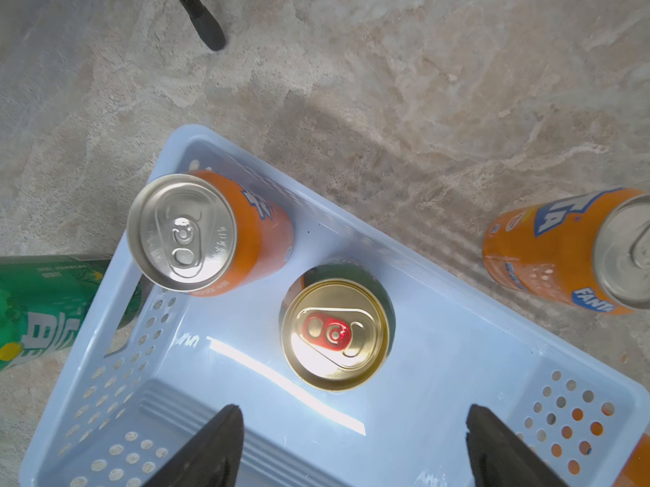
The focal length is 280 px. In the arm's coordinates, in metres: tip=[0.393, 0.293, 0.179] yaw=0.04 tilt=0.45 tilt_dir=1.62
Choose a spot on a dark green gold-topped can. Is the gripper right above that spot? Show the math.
Dark green gold-topped can: pixel (334, 335)
Going straight down, the gripper lands at: (357, 362)
Error right in the picture ≈ -0.011 m
Error up in the picture ≈ 0.013 m
Picture right, in the arm's axes = (cos(yaw), sin(yaw)) = (cos(0.04), sin(0.04)) = (0.999, 0.040)
Picture up, in the arm's axes = (-sin(yaw), cos(yaw)) = (-0.040, 0.999)
Move = error right * picture right + error up * picture up = -0.011 * (0.999, 0.040) + 0.013 * (-0.040, 0.999) = (-0.012, 0.013) m
New position = tip + move = (0.393, 0.293) + (-0.012, 0.013) = (0.381, 0.306) m
Distance to move = sqrt((-0.012)^2 + 0.013^2) = 0.018 m
Lined up (within 0.02 m)? 0.018 < 0.02, so yes
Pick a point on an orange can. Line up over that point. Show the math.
Orange can: pixel (194, 232)
Going straight down, the gripper lands at: (357, 362)
Error right in the picture ≈ -0.083 m
Error up in the picture ≈ 0.062 m
Picture right, in the arm's axes = (cos(yaw), sin(yaw)) = (cos(0.04), sin(0.04)) = (0.999, 0.040)
Picture up, in the arm's axes = (-sin(yaw), cos(yaw)) = (-0.040, 0.999)
Move = error right * picture right + error up * picture up = -0.083 * (0.999, 0.040) + 0.062 * (-0.040, 0.999) = (-0.085, 0.059) m
New position = tip + move = (0.393, 0.293) + (-0.085, 0.059) = (0.308, 0.352) m
Distance to move = sqrt((-0.085)^2 + 0.059^2) = 0.103 m
Already lined up (within 0.02 m)? 0.103 >= 0.02, so no
